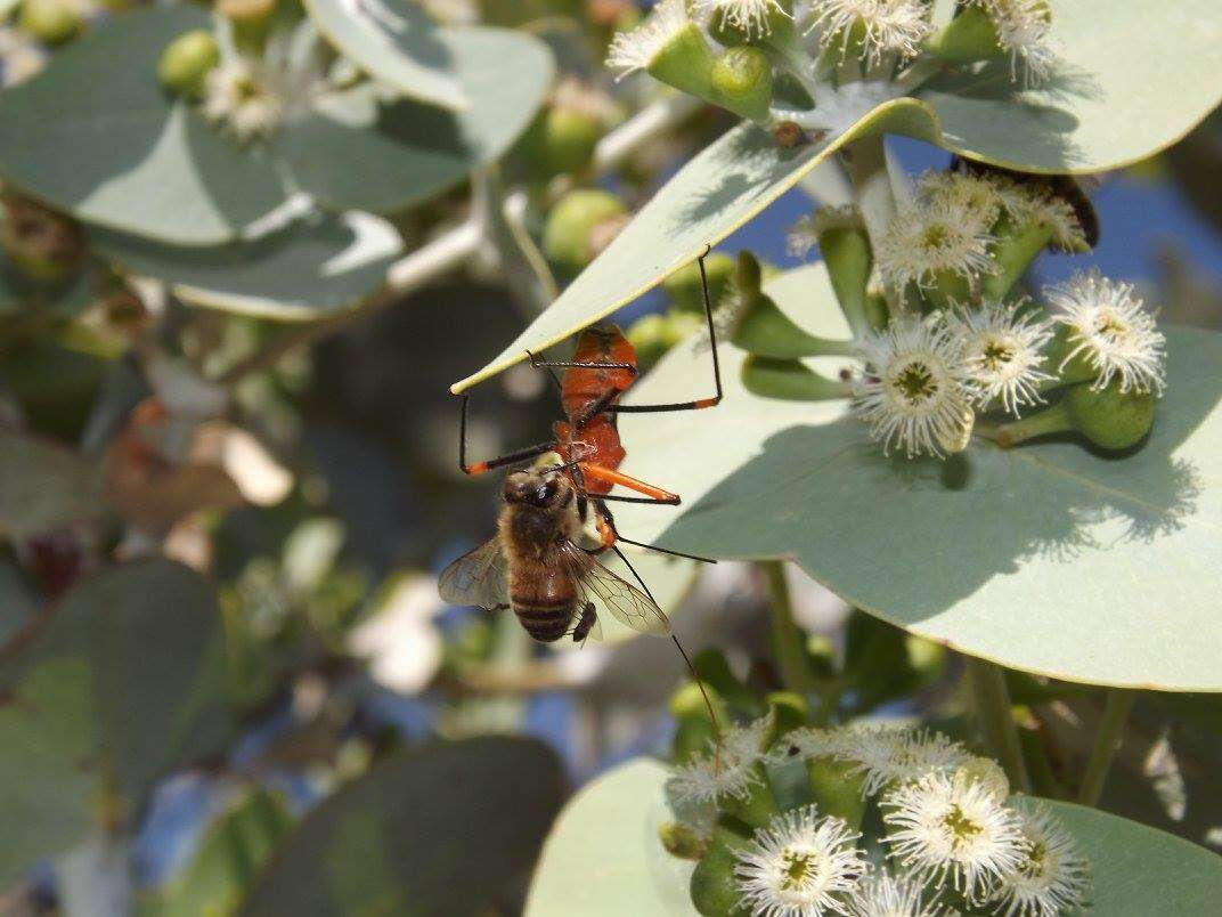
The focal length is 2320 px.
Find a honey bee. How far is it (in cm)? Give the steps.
Location: (547, 565)
Edge pixels: (498, 526), (673, 635)
Size in pixels = √((673 − 498)² + (635 − 526)²) = 206 px
True size ≈ 1.6 cm
Distance = focal length × true size ÷ size in pixels = 2320 × 1.6 ÷ 206 = 18.0 cm
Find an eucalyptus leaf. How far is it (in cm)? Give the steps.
Location: (269, 266)
Edge pixels: (103, 256), (401, 251)
Size in pixels = √((401 − 103)² + (256 − 251)²) = 298 px
True size ≈ 2.6 cm
Distance = focal length × true size ÷ size in pixels = 2320 × 2.6 ÷ 298 = 20.2 cm
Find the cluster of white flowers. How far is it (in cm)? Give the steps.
Location: (984, 330)
Edge pixels: (793, 250), (1153, 316)
Size in pixels = √((1153 − 793)² + (316 − 250)²) = 366 px
True size ≈ 2.3 cm
Distance = focal length × true size ÷ size in pixels = 2320 × 2.3 ÷ 366 = 14.6 cm
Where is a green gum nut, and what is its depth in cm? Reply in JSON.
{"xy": [1089, 418], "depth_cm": 14.6}
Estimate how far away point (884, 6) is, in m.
0.138
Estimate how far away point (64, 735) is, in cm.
20.5
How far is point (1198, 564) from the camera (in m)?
0.139
